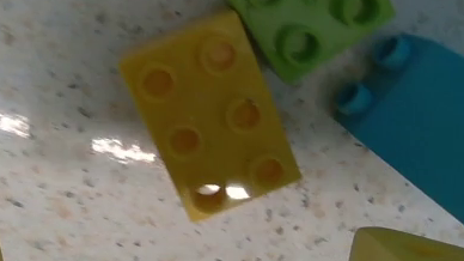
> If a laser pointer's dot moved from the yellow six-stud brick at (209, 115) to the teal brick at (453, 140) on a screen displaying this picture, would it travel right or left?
Right
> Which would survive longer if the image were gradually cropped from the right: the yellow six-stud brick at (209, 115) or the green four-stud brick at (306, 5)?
The yellow six-stud brick
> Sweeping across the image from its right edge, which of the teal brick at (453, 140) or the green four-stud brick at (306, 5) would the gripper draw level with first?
The teal brick
